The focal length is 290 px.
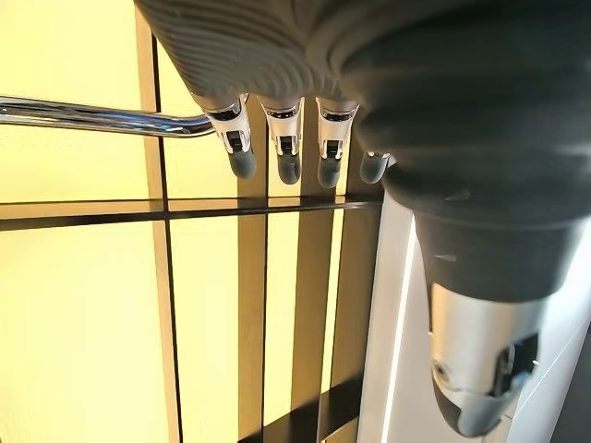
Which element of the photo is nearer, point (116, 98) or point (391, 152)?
point (391, 152)

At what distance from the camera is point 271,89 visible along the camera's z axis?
96 millimetres

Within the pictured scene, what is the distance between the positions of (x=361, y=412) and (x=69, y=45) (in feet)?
3.757

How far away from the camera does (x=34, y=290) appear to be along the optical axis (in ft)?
1.513

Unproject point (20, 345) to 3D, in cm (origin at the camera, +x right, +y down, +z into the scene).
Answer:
(-45.6, 17.5, 46.4)

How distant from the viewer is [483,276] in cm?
6.1

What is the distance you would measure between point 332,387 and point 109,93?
3.340ft

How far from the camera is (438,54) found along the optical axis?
4.7 centimetres

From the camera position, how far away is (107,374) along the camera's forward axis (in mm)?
563

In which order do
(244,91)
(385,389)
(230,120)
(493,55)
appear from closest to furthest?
(493,55), (244,91), (230,120), (385,389)

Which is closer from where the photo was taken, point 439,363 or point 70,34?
point 439,363

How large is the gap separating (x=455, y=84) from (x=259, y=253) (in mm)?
630

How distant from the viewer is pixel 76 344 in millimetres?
515

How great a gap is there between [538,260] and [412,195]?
2.7cm

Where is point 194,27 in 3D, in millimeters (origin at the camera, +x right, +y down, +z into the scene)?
(-26, -50, 69)

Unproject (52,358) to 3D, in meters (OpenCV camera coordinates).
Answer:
(-0.430, 0.207, 0.496)

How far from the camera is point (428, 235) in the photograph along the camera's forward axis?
0.065m

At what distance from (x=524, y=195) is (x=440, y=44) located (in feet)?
0.096

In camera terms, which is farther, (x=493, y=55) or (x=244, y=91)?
(x=244, y=91)

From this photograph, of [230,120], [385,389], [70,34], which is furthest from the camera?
[385,389]

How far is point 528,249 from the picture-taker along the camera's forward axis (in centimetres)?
5.5

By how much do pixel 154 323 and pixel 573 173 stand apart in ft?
2.245

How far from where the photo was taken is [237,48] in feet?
0.243
